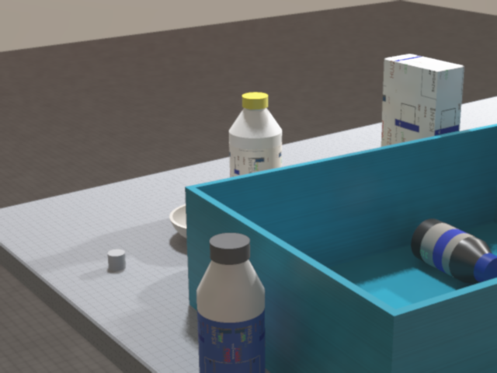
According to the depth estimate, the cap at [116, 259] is 96 cm from the camera.
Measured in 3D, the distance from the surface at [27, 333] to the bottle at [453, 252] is 146 cm.
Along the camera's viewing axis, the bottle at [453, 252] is 91 cm out.
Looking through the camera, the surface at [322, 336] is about 69 cm away.
